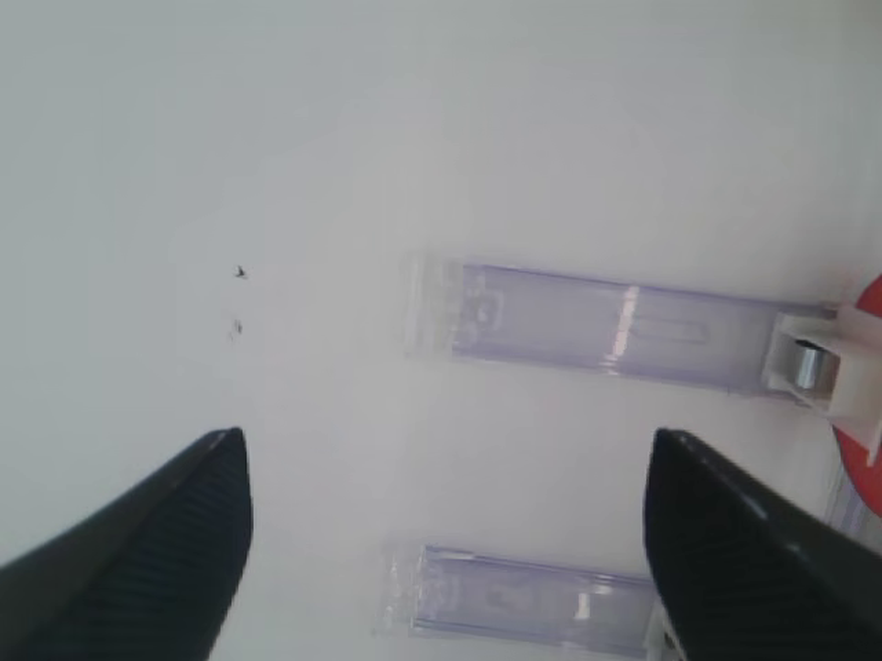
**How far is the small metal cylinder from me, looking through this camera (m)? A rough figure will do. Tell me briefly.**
From the viewpoint of this photo, the small metal cylinder is 0.22 m away.

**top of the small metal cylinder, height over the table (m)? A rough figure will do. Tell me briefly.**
The top of the small metal cylinder is 0.03 m above the table.

